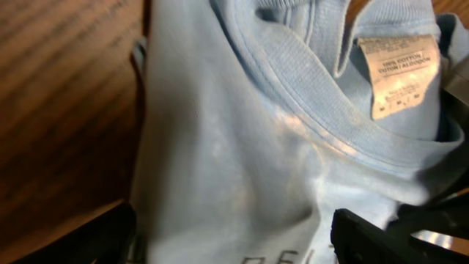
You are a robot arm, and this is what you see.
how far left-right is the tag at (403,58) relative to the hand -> 0.109 m right.
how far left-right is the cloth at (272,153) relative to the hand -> 0.020 m right.
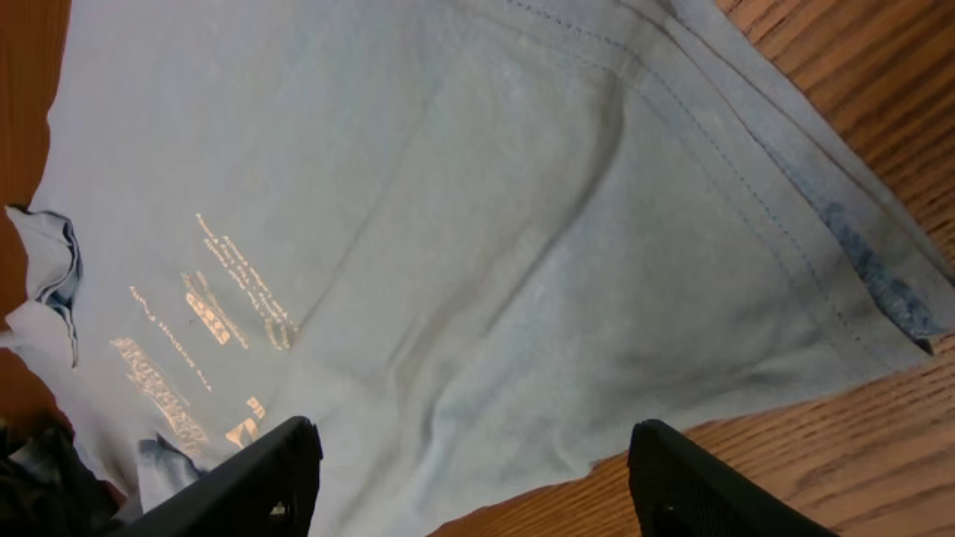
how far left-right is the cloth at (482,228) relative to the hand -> 0.003 m right.
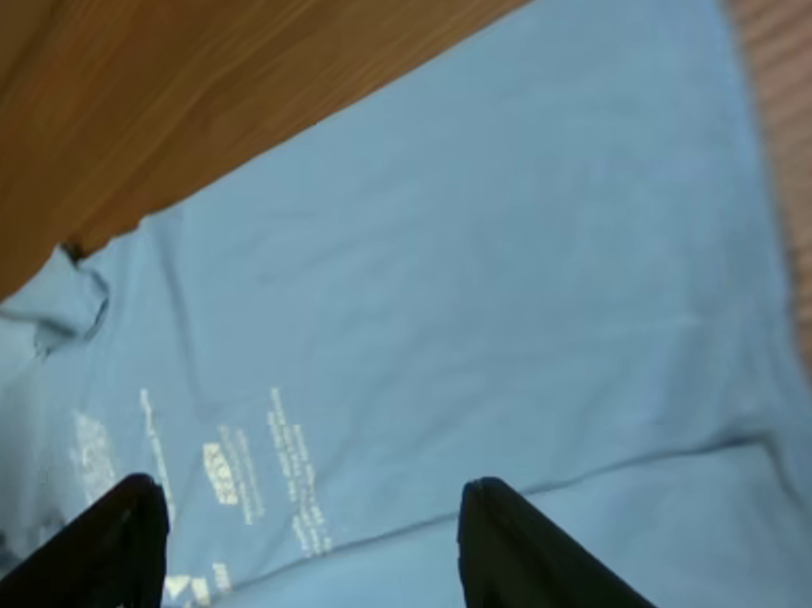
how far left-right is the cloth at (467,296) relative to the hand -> 0.074 m right.
